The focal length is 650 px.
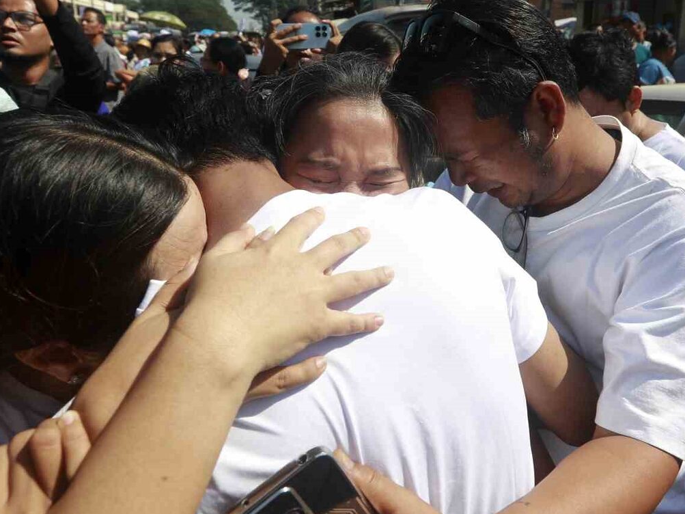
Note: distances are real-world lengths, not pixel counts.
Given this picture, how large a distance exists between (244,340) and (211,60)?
16.0ft

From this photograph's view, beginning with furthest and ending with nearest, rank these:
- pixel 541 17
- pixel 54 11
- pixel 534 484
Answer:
pixel 54 11 > pixel 541 17 > pixel 534 484

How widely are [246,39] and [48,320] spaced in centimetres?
2080

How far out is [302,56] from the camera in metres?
4.29

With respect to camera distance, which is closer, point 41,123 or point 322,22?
point 41,123

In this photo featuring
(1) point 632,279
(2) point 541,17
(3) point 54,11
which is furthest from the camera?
(3) point 54,11

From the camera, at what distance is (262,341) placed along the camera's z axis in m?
0.82

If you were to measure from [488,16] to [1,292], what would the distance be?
1.32m

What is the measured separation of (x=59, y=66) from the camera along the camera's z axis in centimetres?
451

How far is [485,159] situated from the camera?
1710mm

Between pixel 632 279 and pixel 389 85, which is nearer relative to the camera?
pixel 632 279

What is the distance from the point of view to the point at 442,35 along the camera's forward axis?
1.68 meters

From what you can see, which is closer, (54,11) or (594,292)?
(594,292)

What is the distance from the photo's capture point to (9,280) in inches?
36.3

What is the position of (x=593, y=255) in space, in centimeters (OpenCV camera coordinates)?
(57, 0, 153)

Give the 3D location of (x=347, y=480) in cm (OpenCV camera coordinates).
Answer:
(1, 28, 83)

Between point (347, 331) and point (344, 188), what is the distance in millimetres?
1018

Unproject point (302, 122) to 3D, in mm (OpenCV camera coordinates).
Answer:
(-120, -404, 1931)

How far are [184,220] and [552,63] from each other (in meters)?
1.12

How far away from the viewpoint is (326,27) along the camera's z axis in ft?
14.4

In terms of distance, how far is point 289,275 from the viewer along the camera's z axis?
2.94 ft

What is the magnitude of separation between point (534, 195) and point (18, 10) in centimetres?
323

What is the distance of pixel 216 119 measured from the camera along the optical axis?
4.91 feet
